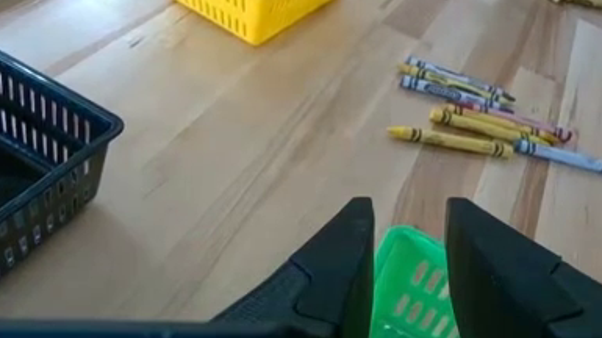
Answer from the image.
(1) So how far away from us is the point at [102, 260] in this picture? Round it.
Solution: 26 centimetres
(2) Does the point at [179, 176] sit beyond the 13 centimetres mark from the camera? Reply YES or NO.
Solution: YES
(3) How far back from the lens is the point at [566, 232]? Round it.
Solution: 31 centimetres
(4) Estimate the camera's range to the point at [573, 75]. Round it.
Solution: 43 centimetres
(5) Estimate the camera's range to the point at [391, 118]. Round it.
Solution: 36 centimetres
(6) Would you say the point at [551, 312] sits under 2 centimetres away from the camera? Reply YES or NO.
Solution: NO
